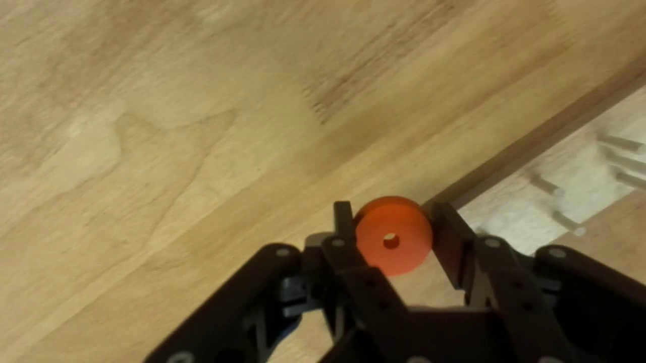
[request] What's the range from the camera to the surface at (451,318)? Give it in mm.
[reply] I'd estimate 93 mm.
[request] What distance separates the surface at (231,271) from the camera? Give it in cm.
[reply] Roughly 23.4 cm.
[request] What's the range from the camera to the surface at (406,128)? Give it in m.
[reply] It's roughly 0.211 m from the lens.
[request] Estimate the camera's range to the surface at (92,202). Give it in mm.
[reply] Depth: 215 mm.
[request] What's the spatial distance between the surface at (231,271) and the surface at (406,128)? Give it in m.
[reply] Roughly 0.139 m.
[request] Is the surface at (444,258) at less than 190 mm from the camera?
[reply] yes
